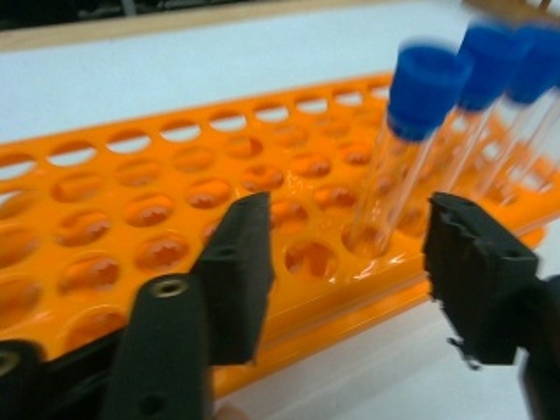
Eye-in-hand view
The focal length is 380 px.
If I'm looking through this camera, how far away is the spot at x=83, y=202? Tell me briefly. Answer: Measured from the camera, the spot at x=83, y=202 is 14.9 cm away.
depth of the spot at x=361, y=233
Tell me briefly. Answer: The camera sees the spot at x=361, y=233 at a depth of 14.0 cm.
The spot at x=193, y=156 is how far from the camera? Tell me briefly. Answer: The spot at x=193, y=156 sits 17.0 cm from the camera.
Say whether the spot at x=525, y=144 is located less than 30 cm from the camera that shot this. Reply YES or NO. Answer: YES
